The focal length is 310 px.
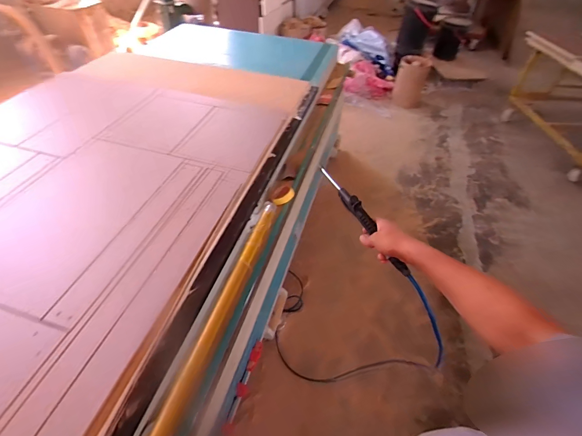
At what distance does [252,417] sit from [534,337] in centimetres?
135.8

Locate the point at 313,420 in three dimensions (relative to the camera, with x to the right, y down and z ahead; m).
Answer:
(0.105, 0.938, 1.441)

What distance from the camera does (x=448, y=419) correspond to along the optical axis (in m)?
1.388

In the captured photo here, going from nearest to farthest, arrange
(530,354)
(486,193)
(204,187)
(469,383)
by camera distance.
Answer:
(530,354) < (204,187) < (469,383) < (486,193)

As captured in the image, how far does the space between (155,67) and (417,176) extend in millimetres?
2107

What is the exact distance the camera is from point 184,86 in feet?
6.308

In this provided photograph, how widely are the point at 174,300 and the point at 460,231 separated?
74.95 inches

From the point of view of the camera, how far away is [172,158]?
112.9cm

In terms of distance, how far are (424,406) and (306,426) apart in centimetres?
54.7

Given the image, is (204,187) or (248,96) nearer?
(204,187)

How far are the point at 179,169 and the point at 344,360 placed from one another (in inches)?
45.91

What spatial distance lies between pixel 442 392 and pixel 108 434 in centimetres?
137.7

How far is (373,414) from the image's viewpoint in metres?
1.453

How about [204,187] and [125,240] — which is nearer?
[125,240]

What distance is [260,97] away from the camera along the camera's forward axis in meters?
1.830

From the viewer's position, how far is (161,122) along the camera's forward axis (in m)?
1.697

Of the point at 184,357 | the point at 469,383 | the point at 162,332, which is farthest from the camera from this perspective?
the point at 469,383

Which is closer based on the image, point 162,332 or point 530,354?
point 530,354

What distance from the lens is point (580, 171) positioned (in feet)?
6.384

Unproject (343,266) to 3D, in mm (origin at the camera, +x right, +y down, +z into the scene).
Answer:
(303, 276, 1786)

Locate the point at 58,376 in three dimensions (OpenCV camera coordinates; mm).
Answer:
(-527, 359, 708)

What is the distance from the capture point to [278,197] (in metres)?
1.298

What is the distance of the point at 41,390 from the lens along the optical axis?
2.215 feet
